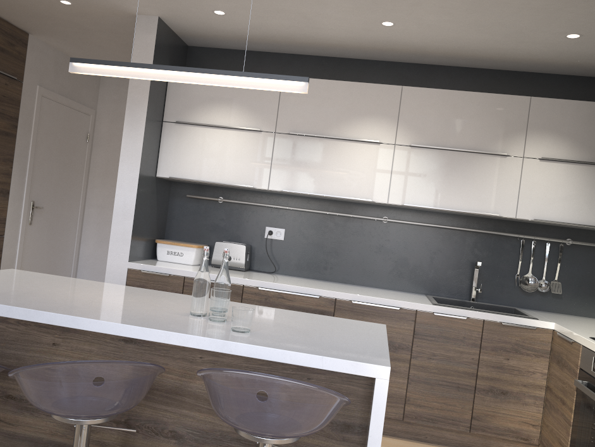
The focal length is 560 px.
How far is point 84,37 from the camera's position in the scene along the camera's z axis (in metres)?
4.42

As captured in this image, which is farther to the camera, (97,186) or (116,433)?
(97,186)

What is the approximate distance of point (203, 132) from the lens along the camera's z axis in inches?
156

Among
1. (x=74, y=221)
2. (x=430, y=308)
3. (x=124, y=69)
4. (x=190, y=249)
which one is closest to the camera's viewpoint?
(x=124, y=69)

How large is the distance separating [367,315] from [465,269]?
94 centimetres

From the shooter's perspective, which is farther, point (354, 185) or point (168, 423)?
point (354, 185)

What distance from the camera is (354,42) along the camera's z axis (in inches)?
149

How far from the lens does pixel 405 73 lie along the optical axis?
4.09 m

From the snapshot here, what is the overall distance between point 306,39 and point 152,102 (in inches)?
44.9

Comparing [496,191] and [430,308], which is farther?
[496,191]

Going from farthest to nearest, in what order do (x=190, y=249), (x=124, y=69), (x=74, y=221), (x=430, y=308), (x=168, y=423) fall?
(x=74, y=221) → (x=190, y=249) → (x=430, y=308) → (x=124, y=69) → (x=168, y=423)

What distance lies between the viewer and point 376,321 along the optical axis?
11.5ft

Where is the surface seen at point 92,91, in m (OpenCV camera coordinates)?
(-2.05, -1.31, 5.56)

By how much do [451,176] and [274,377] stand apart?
8.44 ft

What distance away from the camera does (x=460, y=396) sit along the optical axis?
11.2 feet

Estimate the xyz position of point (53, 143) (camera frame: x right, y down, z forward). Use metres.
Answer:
(-2.20, -0.72, 5.01)

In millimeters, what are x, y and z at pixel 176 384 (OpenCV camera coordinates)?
(-434, 578, 2005)

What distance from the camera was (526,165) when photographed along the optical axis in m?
3.65

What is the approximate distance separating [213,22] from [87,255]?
302 centimetres

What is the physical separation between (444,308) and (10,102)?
3.61 m

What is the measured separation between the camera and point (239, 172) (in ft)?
12.8

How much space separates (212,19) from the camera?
3659 millimetres

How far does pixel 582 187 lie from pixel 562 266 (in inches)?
24.1
